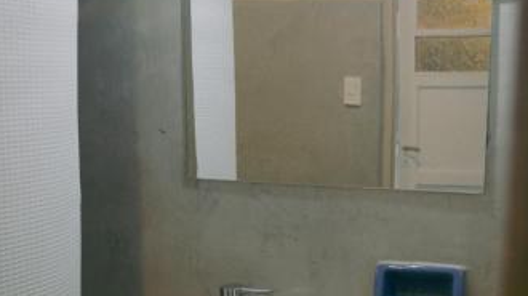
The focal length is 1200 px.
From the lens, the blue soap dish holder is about two hundred thirty-seven centimetres away.
